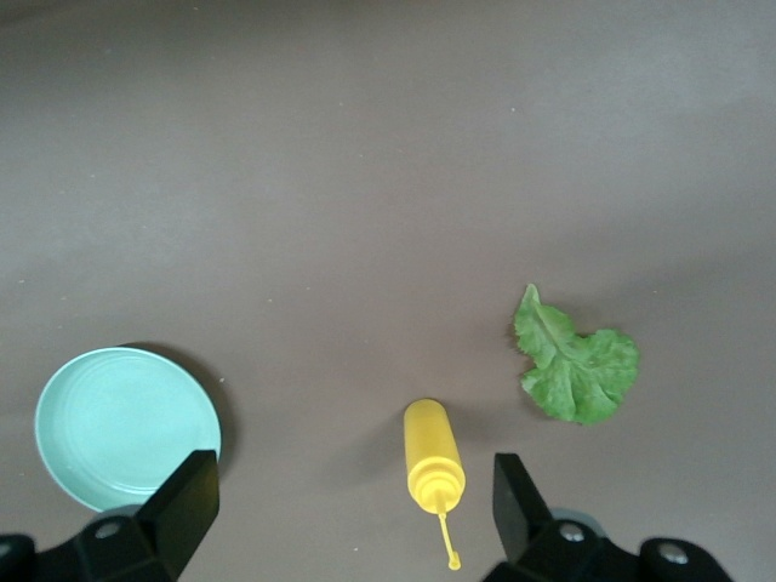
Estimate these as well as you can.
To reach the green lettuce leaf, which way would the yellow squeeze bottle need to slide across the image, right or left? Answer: Right
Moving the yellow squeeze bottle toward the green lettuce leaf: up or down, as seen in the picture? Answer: Up
